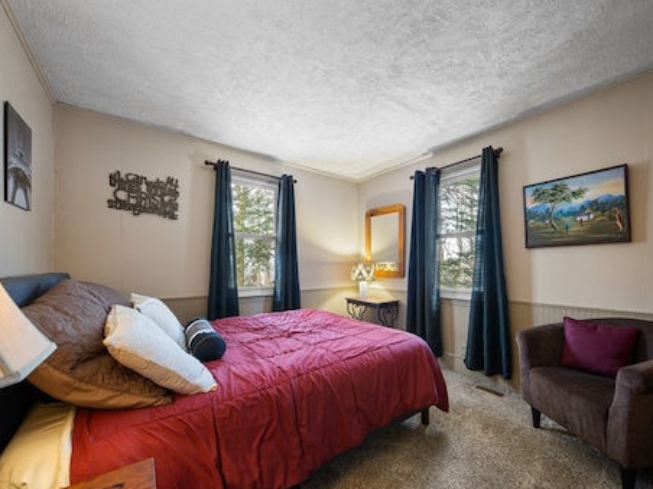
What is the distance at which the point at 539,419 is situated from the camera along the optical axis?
1937 mm

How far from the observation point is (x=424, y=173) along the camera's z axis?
3410mm

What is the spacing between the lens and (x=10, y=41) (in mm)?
1871

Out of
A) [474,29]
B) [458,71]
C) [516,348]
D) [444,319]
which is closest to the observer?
[474,29]

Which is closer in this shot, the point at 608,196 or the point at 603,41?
the point at 603,41

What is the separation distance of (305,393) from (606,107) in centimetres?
296

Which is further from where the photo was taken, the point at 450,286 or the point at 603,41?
the point at 450,286

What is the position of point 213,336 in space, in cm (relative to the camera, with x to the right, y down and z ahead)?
(-65, 57, 179)

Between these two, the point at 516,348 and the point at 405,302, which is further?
the point at 405,302

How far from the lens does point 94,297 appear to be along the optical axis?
5.41 feet

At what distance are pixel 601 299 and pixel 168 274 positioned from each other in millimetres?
3813

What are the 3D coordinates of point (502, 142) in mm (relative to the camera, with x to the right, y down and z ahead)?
(1724, -962, 2819)

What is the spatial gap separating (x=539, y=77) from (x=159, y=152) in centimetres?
327

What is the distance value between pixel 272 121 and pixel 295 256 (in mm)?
1467

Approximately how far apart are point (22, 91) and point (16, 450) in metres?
2.06

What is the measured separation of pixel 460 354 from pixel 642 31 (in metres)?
2.81

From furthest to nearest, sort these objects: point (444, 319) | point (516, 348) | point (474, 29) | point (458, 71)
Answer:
point (444, 319) → point (516, 348) → point (458, 71) → point (474, 29)

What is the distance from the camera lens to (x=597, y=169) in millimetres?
2179

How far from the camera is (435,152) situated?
341cm

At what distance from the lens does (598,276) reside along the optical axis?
2.13 meters

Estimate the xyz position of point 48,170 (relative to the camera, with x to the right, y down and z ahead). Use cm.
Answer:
(-210, -53, 254)

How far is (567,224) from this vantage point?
2.31 m

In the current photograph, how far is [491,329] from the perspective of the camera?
2.62m
